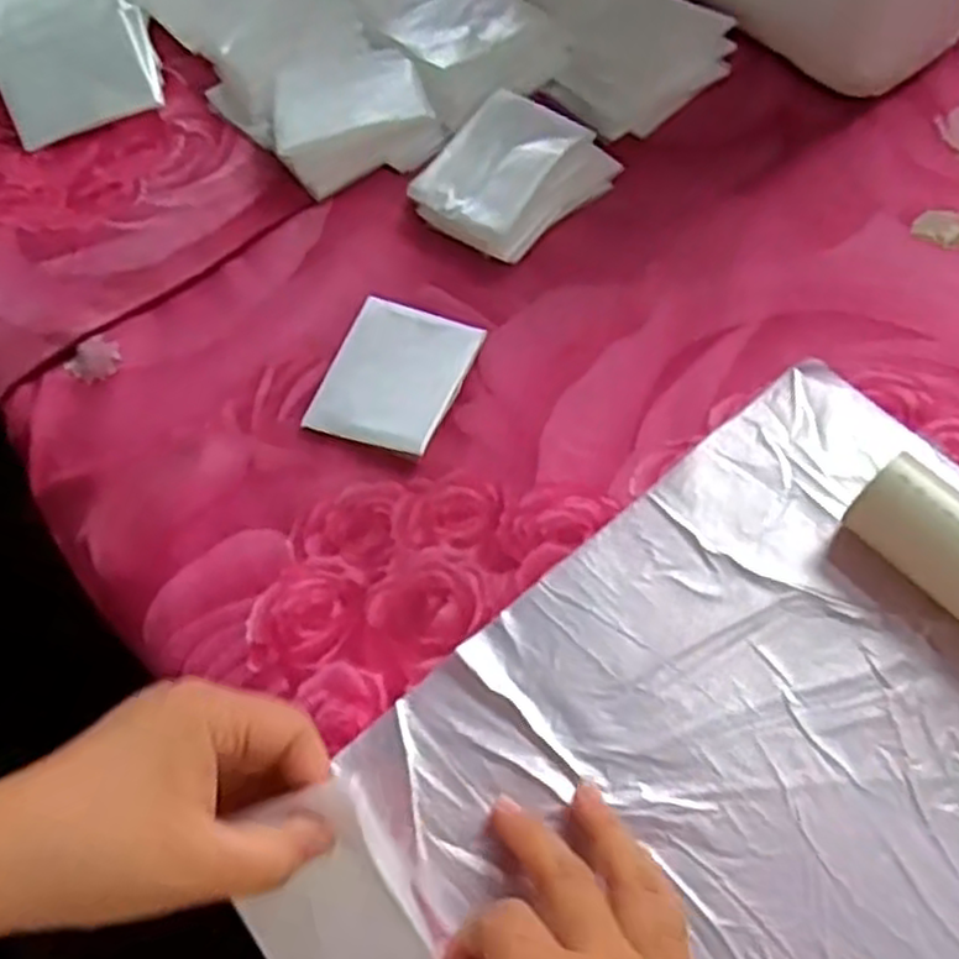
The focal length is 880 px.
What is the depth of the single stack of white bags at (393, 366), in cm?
43.5
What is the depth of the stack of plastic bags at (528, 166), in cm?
47.7
